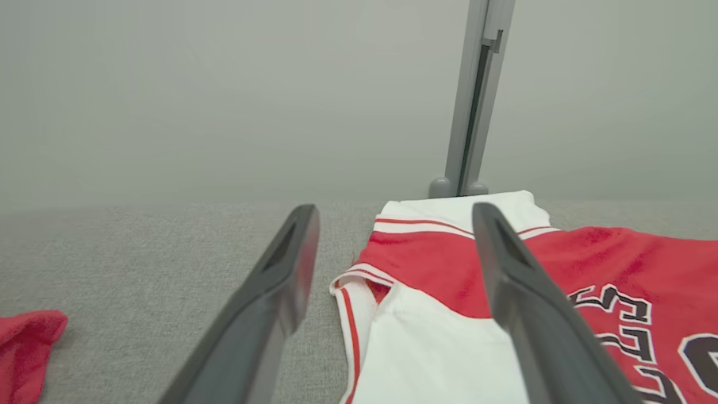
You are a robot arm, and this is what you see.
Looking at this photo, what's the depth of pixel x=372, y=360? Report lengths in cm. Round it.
20 cm.
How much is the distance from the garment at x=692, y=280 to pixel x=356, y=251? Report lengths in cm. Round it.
26 cm.
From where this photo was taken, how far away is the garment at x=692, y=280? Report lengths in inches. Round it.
10 in.
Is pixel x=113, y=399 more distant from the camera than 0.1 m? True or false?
True.
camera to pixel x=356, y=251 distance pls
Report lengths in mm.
313 mm.
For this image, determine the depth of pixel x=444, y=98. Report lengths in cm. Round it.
64 cm.
